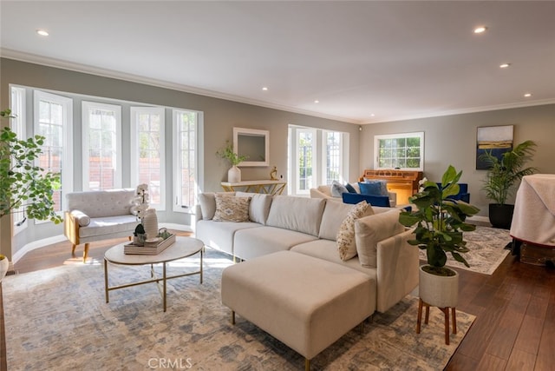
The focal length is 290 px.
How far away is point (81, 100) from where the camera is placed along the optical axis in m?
4.98

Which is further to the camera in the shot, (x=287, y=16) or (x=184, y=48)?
(x=184, y=48)

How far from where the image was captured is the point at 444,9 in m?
2.38

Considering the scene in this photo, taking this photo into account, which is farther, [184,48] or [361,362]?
[184,48]

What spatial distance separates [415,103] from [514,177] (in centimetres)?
250

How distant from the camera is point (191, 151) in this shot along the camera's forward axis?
555cm

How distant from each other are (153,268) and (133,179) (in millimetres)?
2766

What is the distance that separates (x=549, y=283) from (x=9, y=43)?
20.9 feet

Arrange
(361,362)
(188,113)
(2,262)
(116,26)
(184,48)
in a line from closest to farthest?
(361,362)
(2,262)
(116,26)
(184,48)
(188,113)

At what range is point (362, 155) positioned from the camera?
27.8 ft

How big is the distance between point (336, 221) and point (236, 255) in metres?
1.33

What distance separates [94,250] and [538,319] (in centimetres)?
515

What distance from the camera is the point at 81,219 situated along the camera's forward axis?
144 inches

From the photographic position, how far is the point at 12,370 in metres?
1.78

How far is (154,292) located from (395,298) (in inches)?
88.6

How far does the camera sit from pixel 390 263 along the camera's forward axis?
89.5 inches

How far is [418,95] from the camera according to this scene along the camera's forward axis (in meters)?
5.24

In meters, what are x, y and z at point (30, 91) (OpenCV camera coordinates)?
(-3.60, -1.37, 4.25)

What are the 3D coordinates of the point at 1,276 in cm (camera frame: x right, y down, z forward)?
(-213, 70, 225)

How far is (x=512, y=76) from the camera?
4.12m

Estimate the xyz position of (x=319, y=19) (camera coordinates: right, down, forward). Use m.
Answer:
(0.37, -1.45, 2.54)

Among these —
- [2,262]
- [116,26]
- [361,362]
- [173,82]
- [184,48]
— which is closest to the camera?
[361,362]

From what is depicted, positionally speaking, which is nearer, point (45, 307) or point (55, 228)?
point (45, 307)
